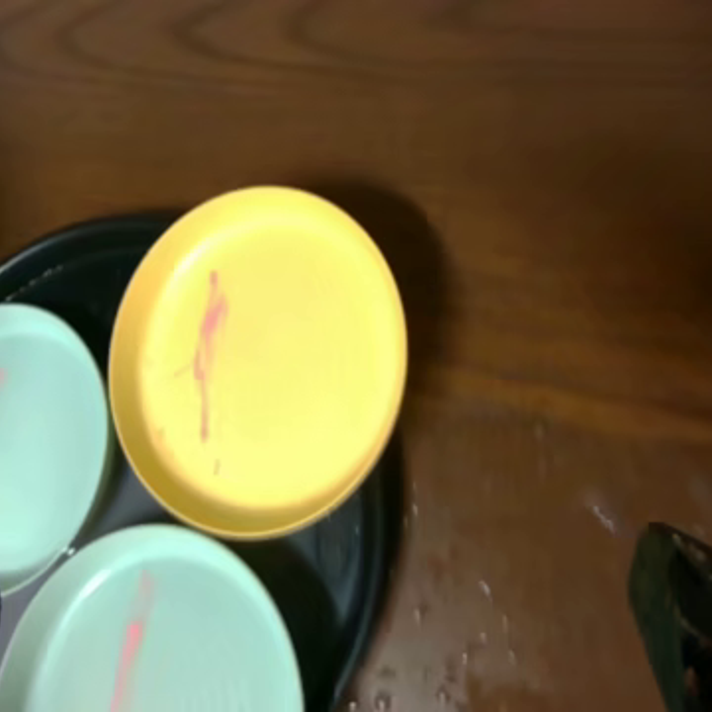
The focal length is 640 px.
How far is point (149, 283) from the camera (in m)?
0.385
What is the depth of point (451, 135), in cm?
38.2
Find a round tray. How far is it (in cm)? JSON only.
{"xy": [321, 566], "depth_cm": 33.6}
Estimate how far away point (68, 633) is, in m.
0.374
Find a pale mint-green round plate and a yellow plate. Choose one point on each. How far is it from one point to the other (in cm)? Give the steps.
Pale mint-green round plate: at (149, 633), depth ~ 35.6 cm
Yellow plate: at (258, 335), depth ~ 36.6 cm
Difference across the image ~ 17.7 cm
Depth difference = 36.6 - 35.6 = 1.0 cm
Distance = sqrt(difference across the image**2 + depth difference**2) = sqrt(17.7**2 + 1.0**2) = 17.7 cm
